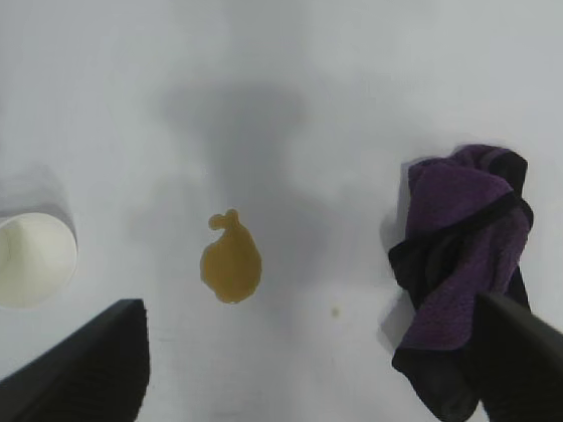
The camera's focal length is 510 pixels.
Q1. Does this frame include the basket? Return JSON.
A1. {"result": false}

